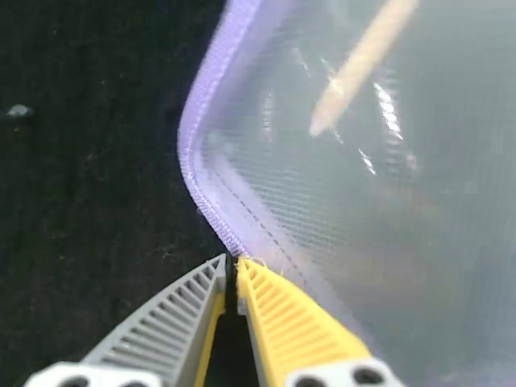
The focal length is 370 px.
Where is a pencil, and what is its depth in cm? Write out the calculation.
Pixel: (363, 64)
Endpoints: (348, 56), (371, 72)
Apparent size = √((371 − 348)² + (72 − 56)²) = 28 px
Real size ≈ 1.1 cm
Distance from the camera = focal length × real size / apparent size = 370 × 1.1 / 28 = 14.5 cm
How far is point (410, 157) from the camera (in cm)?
14.2
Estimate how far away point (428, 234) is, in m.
0.140
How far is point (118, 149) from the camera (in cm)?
13.7
